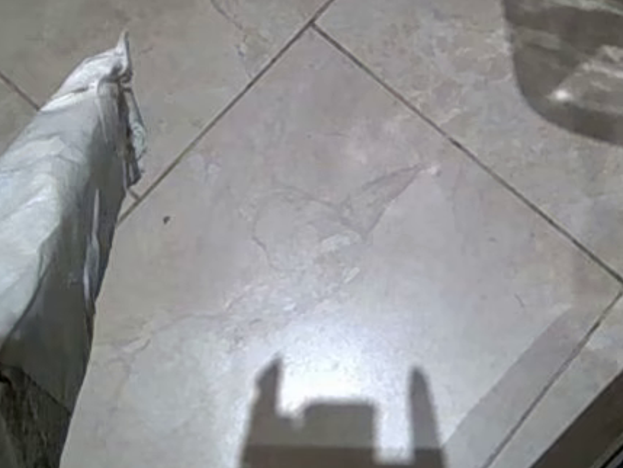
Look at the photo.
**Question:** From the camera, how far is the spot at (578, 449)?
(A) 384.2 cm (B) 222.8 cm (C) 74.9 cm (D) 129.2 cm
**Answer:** (C)

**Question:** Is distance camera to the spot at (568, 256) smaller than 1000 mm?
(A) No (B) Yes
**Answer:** (B)

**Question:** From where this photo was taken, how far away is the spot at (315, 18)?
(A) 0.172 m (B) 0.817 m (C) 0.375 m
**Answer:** (B)

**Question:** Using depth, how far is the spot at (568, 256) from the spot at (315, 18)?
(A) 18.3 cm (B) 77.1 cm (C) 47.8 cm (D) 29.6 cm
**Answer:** (D)

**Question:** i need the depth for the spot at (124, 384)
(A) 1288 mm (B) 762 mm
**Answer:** (B)

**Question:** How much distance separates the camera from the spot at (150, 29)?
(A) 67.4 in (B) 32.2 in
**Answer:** (B)

